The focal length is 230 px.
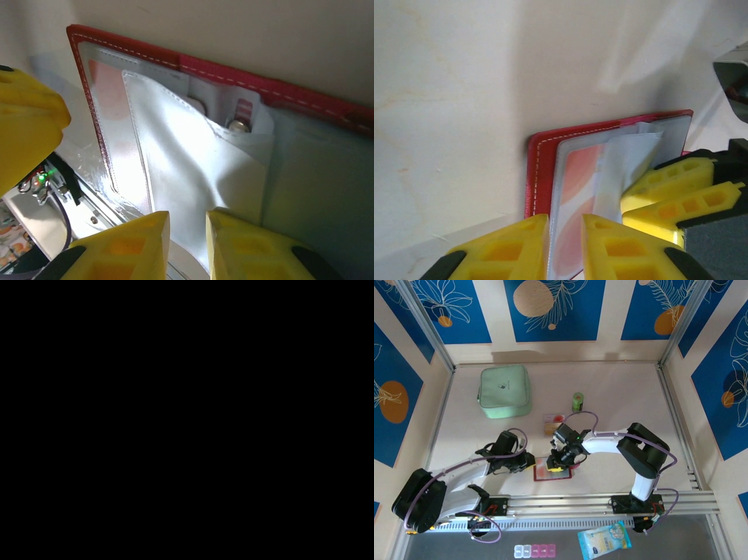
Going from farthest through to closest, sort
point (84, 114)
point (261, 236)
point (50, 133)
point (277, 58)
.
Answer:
point (84, 114)
point (50, 133)
point (261, 236)
point (277, 58)

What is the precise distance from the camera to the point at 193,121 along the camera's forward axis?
2.83 inches

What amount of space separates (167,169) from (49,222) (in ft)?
1.827

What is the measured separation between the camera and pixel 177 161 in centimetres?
9.0

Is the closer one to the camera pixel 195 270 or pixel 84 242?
pixel 84 242

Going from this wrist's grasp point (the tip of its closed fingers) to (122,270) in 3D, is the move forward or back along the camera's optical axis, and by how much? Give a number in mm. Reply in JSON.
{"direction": "back", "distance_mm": 35}

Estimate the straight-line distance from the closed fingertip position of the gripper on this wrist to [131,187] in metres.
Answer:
0.060

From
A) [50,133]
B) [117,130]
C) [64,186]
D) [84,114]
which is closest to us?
[50,133]

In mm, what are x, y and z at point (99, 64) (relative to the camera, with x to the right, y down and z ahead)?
(-35, -31, 93)

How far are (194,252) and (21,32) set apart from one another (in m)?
0.168

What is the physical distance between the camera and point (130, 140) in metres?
0.111

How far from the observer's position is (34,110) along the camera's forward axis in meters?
0.091

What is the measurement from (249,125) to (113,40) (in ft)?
0.189

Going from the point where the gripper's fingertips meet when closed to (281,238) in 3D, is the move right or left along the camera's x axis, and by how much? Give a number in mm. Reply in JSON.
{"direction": "right", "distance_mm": 27}

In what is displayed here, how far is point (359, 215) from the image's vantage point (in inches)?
2.15

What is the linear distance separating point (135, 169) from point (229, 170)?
0.066 metres

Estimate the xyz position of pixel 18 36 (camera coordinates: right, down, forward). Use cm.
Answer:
(-11.1, -6.9, 15.0)

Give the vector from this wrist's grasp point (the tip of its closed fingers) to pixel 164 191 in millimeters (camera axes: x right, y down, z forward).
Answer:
(-12, -8, 18)

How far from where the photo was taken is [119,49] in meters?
0.082

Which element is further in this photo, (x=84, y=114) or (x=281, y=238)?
(x=84, y=114)

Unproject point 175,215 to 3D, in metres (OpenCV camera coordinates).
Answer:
(-0.005, 0.038, 0.115)

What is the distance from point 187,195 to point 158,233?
0.096ft

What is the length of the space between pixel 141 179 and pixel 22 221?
1.721 ft

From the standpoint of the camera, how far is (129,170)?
0.132 m

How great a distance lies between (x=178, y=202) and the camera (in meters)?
0.107

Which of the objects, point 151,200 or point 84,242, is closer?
point 84,242

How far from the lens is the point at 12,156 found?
8.1 centimetres
